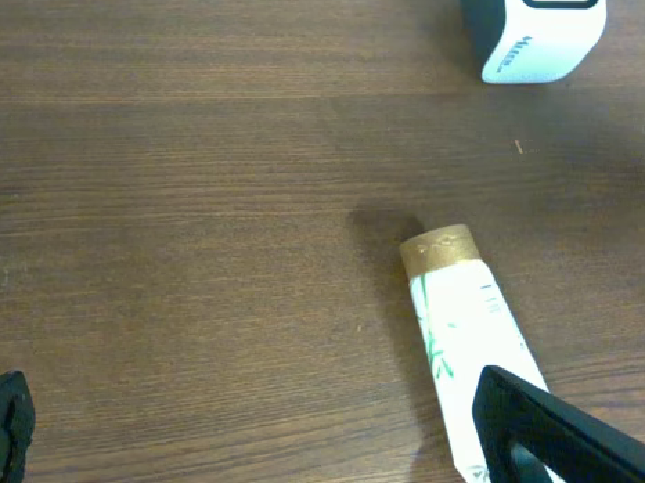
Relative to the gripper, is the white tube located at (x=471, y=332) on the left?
no
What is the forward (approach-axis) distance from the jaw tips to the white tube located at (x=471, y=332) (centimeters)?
14.8 cm
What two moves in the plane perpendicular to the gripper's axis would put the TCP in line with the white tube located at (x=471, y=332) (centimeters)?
13.1 cm right, then 10.1 cm down
